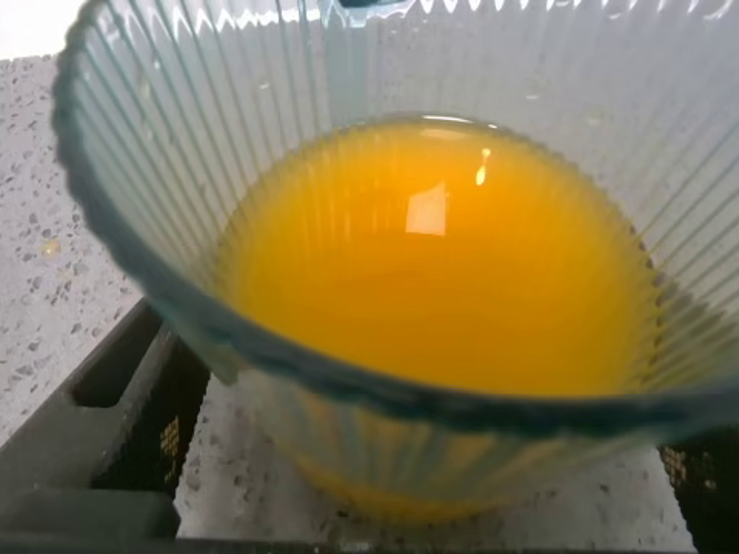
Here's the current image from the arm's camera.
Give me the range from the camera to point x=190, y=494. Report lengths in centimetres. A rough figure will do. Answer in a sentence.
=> Point x=190, y=494 sits 12 centimetres from the camera.
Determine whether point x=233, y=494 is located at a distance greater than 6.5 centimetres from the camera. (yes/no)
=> yes
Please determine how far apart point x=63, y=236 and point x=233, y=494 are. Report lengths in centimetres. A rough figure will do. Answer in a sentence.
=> A string stretched from point x=63, y=236 to point x=233, y=494 would measure 11 centimetres.
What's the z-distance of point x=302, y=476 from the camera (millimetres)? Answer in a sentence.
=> The distance between the lens and point x=302, y=476 is 127 millimetres.
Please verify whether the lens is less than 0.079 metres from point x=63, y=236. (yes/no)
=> no
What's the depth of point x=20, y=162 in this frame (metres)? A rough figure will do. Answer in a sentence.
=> The camera sees point x=20, y=162 at a depth of 0.19 metres.
